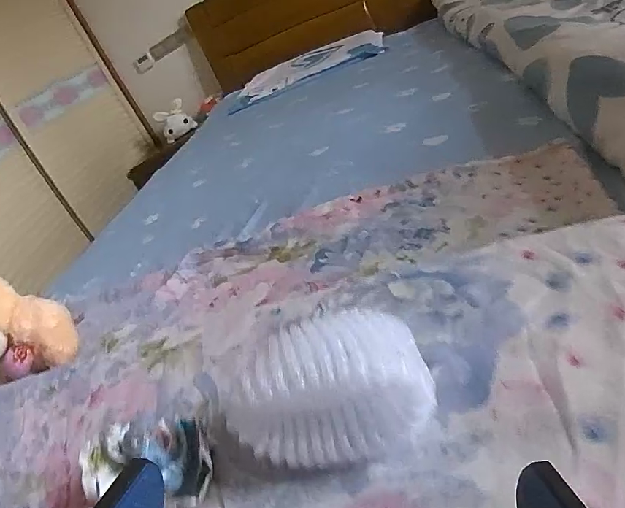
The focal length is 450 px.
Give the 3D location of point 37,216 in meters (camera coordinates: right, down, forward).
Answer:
(-1.185, -0.213, 1.690)

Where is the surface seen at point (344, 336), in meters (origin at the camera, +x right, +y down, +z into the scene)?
(0.012, 0.032, 0.170)

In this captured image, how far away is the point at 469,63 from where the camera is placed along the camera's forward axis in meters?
0.985

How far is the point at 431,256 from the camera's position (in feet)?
1.335

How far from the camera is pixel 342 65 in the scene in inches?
63.25

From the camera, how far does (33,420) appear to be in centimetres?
36.2

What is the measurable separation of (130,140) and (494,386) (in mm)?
2551

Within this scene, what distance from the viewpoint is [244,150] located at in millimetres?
1150

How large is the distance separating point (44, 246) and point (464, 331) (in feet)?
6.306

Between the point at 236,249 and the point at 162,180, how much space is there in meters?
0.853

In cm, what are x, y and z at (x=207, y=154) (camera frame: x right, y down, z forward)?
(-31.9, -31.2, 133.6)

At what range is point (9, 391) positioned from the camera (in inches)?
17.46

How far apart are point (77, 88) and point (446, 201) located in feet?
7.409

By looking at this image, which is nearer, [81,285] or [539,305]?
[539,305]

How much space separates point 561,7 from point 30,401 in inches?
48.38

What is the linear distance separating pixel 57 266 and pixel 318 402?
191.6 cm

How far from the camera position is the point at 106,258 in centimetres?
94.7

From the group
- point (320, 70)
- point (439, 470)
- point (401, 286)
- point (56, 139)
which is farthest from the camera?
point (56, 139)

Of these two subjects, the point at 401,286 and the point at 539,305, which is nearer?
the point at 539,305

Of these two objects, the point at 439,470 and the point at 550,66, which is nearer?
the point at 439,470

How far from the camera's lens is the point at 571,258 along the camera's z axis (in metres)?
0.218

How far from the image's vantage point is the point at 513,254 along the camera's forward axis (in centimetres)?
24.3

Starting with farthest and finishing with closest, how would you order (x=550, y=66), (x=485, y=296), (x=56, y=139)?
(x=56, y=139) > (x=550, y=66) > (x=485, y=296)
